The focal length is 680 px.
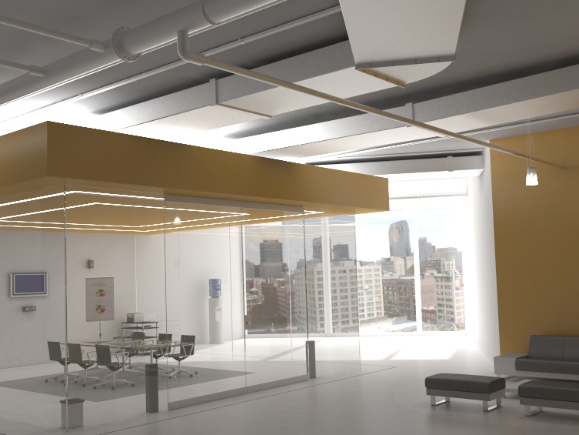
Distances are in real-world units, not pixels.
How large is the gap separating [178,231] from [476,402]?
5215 mm

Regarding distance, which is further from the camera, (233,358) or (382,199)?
(382,199)

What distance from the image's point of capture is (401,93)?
977 centimetres

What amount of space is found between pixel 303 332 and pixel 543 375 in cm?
426

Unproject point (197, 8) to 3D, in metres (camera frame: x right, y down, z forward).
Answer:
(-0.72, -1.64, 5.37)

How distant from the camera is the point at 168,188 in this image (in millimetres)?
9914

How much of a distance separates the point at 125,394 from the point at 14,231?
289cm

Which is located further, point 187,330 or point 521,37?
point 187,330

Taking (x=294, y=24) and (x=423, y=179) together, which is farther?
(x=423, y=179)

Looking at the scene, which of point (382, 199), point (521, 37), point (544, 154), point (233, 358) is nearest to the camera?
point (521, 37)

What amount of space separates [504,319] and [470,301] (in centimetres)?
626

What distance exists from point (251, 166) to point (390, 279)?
1125 centimetres

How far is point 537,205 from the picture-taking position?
12.8 m

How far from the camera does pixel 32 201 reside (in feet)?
31.7

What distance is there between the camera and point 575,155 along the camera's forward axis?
1241 cm

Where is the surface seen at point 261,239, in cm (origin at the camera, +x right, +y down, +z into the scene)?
(-49, 40, 1212)

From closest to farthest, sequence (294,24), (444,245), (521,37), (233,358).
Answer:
(294,24) < (521,37) < (233,358) < (444,245)

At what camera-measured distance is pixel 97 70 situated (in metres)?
8.06

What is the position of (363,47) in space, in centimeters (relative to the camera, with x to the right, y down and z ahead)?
(70, -162, 655)

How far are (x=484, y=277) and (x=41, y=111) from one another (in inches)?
399

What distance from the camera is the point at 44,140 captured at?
8.52 meters

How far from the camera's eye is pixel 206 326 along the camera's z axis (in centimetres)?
1093

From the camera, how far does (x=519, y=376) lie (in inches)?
494
